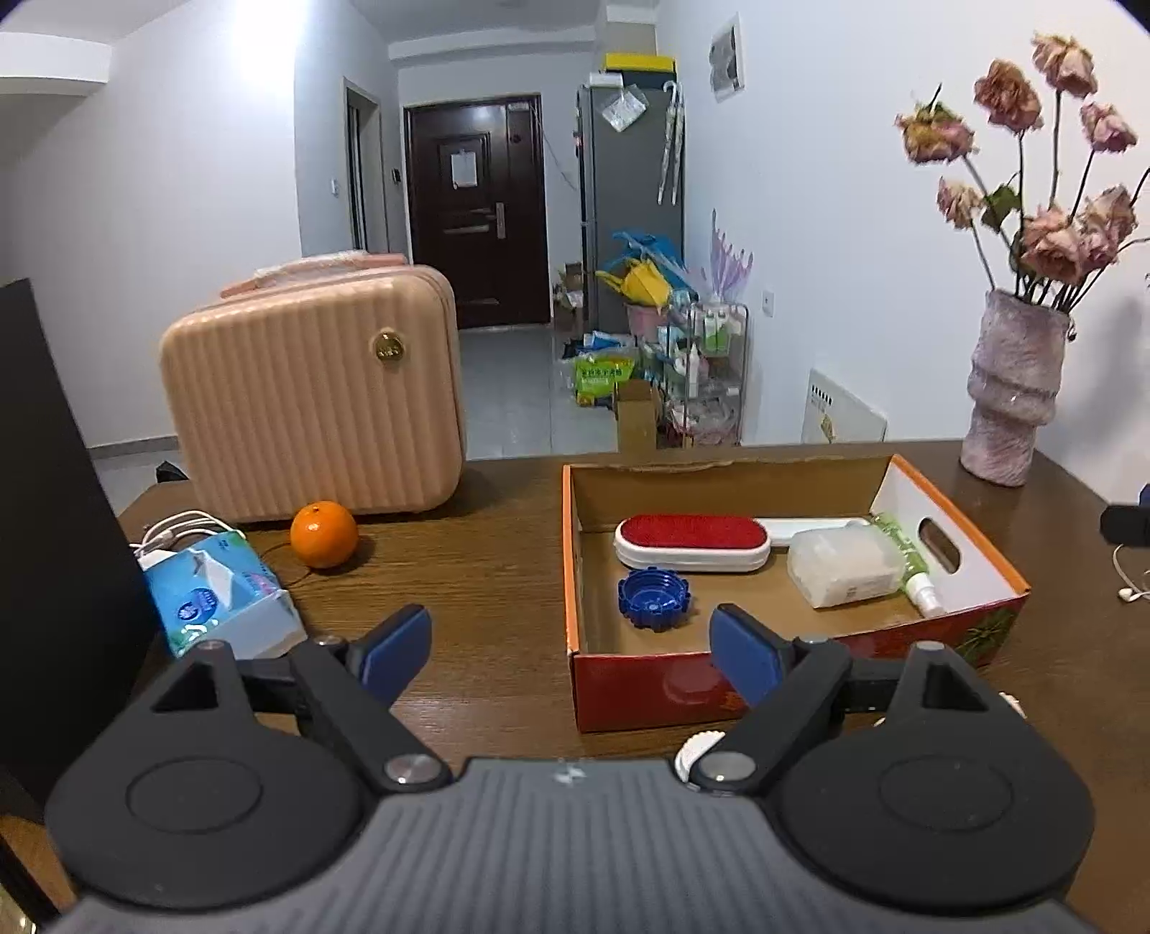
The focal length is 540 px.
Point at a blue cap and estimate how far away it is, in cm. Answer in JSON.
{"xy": [652, 598], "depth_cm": 38.3}
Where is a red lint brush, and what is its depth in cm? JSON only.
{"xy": [694, 541], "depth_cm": 42.8}
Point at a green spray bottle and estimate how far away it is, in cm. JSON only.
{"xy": [914, 565], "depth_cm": 37.8}
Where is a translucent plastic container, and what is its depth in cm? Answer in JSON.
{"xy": [845, 565], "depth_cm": 37.2}
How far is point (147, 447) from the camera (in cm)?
257.6
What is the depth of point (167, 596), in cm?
32.3
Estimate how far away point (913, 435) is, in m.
1.04
